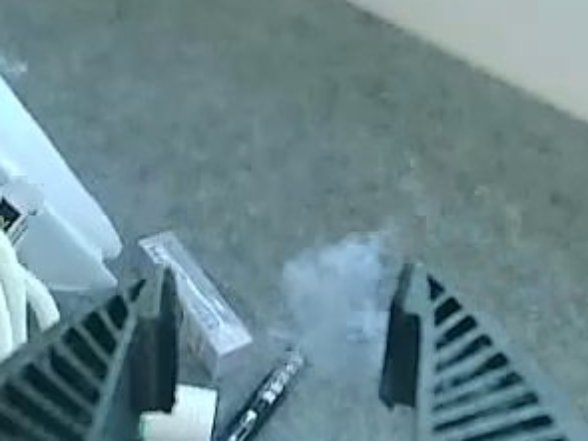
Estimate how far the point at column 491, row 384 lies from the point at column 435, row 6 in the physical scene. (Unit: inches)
17.3 in
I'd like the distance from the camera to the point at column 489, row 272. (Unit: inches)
15.7 in
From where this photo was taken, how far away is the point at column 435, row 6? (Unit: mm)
515 mm
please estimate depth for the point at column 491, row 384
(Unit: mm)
104 mm
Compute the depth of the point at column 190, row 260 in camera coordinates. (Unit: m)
0.366 m
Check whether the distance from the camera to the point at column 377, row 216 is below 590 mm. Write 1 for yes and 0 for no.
1
